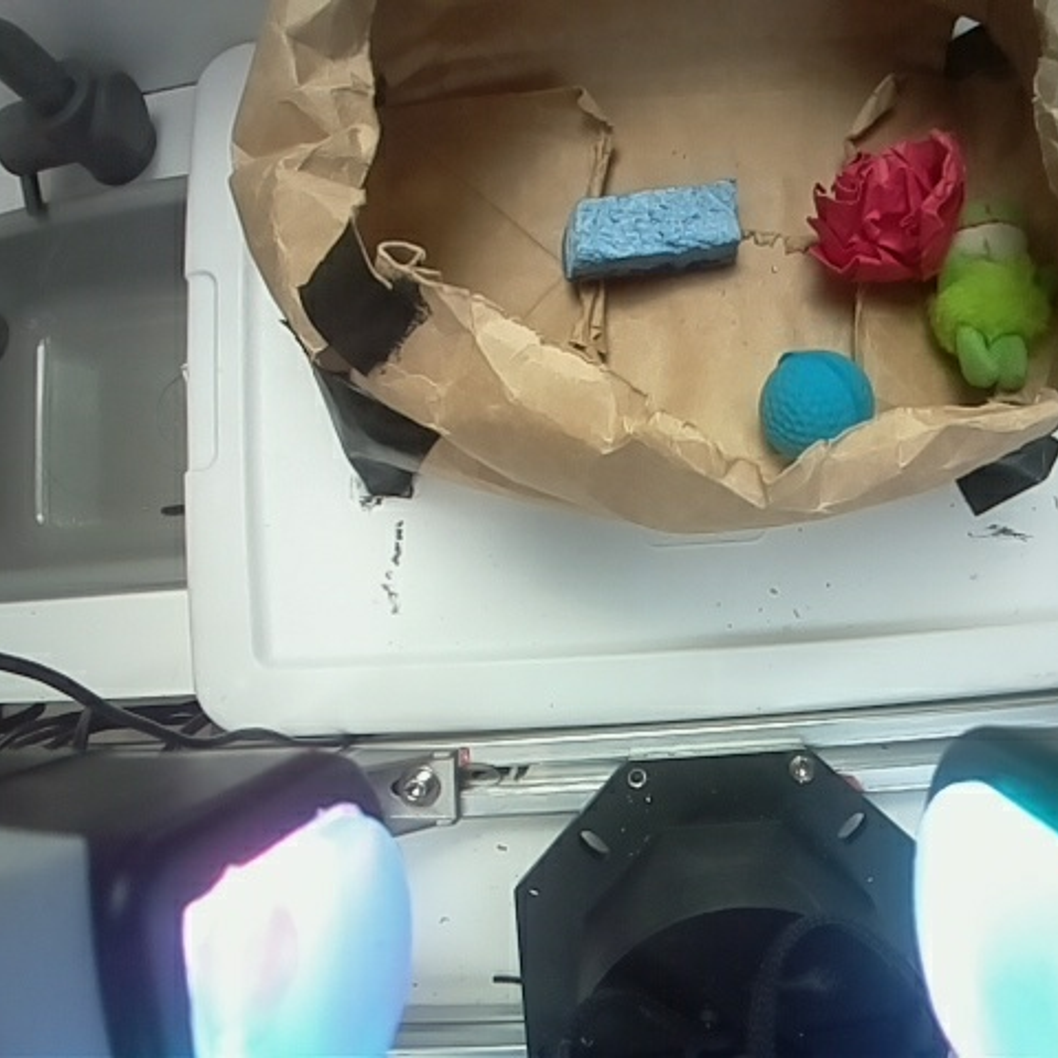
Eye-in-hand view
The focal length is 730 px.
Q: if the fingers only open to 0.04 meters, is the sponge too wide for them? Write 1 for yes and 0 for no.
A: 0
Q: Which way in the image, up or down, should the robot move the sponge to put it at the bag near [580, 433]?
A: down
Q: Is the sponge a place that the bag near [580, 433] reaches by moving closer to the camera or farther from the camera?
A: farther
